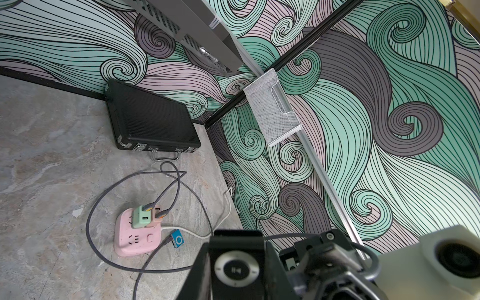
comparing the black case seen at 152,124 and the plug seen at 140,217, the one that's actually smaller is the plug.
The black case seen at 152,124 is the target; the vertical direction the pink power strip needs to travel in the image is up.
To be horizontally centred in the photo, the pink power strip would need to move right.
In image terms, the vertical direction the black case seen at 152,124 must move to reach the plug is down.
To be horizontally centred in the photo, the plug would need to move right.
